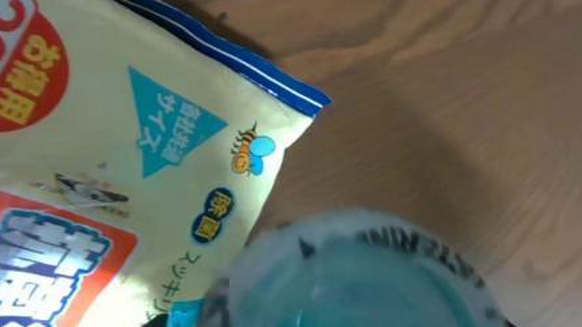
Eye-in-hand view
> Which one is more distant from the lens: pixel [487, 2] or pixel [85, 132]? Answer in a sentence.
Between pixel [487, 2] and pixel [85, 132], the one lying at greater depth is pixel [487, 2].
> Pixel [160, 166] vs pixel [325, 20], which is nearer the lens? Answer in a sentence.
Comparing pixel [160, 166] with pixel [325, 20], the nearer to the camera is pixel [160, 166].
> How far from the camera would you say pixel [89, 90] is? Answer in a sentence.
The distance from the camera to pixel [89, 90] comes out to 12.0 centimetres.
